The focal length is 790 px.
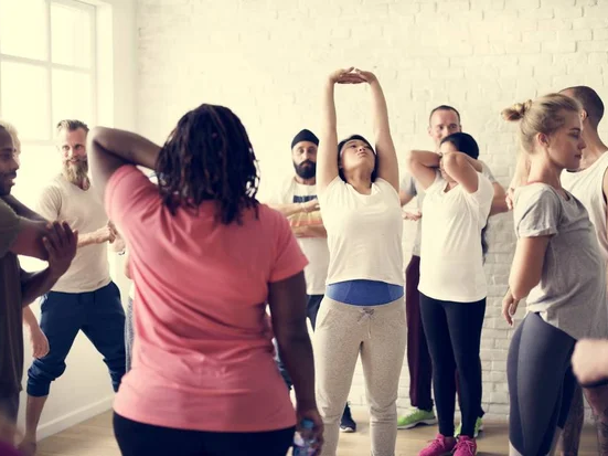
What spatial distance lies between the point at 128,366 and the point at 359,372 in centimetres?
152

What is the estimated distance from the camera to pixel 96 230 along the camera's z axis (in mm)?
4166

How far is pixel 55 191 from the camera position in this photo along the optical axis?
4086 mm

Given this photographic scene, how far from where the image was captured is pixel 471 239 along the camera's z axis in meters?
3.95

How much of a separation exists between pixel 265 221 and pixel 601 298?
4.49ft

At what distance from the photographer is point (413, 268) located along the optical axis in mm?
4653

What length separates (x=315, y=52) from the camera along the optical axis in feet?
16.5

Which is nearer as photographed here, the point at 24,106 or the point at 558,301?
the point at 558,301

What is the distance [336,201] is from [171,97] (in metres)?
2.36

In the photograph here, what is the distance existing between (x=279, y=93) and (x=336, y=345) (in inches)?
91.2

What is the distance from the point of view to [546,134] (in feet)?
8.77

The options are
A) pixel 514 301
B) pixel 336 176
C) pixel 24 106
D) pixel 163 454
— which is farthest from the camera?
pixel 24 106

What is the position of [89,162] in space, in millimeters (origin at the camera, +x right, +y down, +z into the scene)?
(-545, -166, 2016)

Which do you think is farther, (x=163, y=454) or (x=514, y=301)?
(x=514, y=301)

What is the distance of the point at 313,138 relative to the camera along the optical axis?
4.47 metres

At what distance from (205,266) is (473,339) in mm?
2386

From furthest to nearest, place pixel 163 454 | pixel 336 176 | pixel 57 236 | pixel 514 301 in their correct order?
pixel 336 176 → pixel 514 301 → pixel 57 236 → pixel 163 454

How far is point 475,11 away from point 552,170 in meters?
2.34

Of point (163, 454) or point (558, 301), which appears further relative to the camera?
point (558, 301)

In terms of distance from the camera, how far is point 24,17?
455cm

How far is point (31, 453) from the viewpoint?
390cm

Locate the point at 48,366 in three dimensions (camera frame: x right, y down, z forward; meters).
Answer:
(-1.28, 0.69, 3.97)

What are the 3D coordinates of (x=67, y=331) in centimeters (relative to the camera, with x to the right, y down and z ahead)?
(-120, 53, 404)
